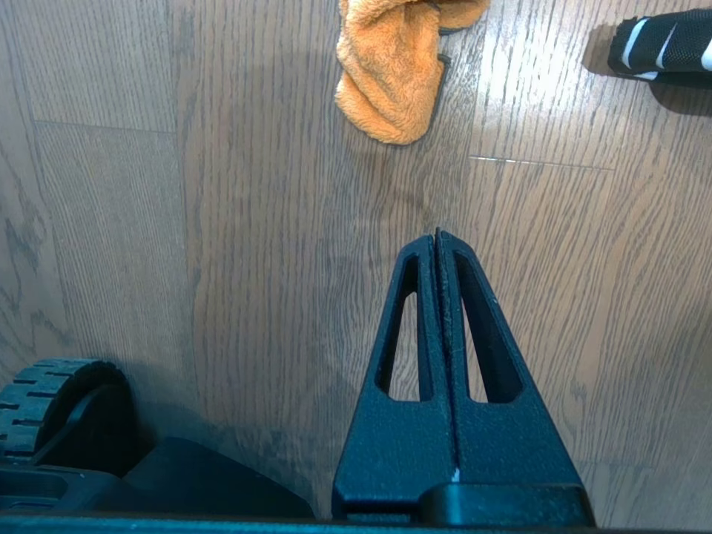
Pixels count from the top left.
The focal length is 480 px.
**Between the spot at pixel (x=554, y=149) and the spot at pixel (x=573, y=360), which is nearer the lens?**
The spot at pixel (x=554, y=149)

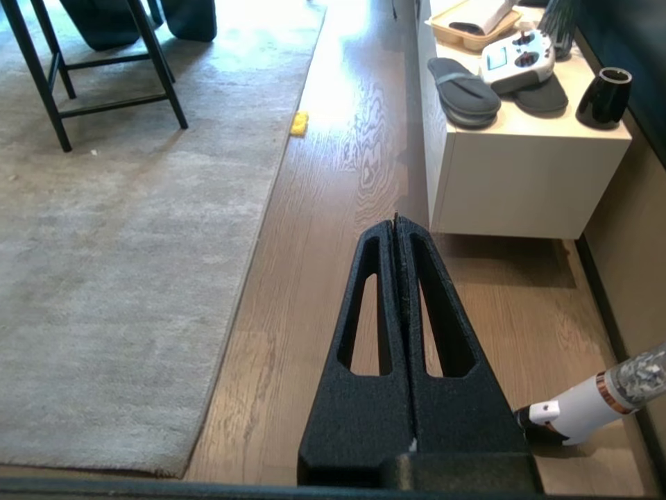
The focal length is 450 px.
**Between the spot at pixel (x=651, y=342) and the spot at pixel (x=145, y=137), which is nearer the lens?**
The spot at pixel (x=651, y=342)

